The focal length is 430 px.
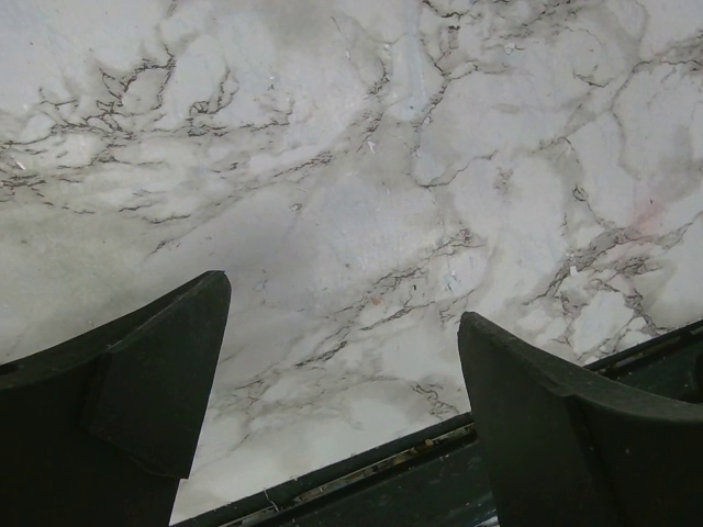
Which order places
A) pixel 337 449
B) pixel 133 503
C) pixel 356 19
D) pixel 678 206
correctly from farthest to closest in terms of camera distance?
pixel 678 206 > pixel 337 449 > pixel 356 19 > pixel 133 503

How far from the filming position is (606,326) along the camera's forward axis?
12.15 inches

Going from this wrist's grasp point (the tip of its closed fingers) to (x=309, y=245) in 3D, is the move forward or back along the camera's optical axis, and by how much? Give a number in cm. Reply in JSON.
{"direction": "forward", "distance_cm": 7.5}

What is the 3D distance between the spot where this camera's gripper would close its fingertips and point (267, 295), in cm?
8.2

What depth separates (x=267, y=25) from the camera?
19.9cm

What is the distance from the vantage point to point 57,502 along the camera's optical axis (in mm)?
69

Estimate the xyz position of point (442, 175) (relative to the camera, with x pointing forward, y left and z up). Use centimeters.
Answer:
(24.3, -5.0, 5.3)

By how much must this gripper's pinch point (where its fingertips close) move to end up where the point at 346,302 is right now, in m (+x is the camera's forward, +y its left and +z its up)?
(0.087, -0.002, 0.000)

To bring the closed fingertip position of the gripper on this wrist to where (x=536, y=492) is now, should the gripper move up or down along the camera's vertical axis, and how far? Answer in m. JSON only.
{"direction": "down", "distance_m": 0.027}

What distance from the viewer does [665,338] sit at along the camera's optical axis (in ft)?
1.094

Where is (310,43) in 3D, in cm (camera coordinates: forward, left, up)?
(20.7, 2.1, 10.9)

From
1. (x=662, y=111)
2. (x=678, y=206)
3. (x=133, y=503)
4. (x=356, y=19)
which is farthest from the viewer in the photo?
(x=678, y=206)

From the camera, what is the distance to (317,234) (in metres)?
0.224

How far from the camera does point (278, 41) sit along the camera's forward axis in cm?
20.2

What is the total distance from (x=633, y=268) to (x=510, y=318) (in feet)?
0.362

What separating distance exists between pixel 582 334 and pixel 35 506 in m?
0.316

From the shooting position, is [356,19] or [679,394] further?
[679,394]

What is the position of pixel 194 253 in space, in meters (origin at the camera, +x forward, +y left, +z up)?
(0.206, 0.076, 0.008)

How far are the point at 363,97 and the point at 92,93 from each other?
12.3 cm

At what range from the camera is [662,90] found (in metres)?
0.289

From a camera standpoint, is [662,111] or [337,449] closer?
[337,449]

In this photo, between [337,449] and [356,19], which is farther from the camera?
[337,449]

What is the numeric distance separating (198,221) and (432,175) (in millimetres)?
127

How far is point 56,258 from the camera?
0.186 m

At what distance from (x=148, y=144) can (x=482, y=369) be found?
169 millimetres

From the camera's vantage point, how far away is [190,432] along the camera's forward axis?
12.1 cm

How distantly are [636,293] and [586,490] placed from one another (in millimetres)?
297
